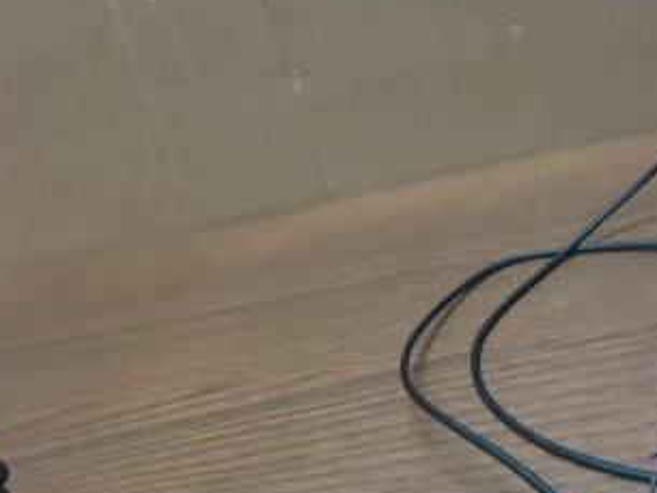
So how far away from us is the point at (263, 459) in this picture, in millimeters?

380 mm

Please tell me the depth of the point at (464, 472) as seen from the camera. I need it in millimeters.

330 mm

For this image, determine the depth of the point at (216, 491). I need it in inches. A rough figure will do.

15 in

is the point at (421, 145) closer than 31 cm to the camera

no

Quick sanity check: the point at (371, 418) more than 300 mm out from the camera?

yes

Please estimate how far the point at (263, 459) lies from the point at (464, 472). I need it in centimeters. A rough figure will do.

11 cm

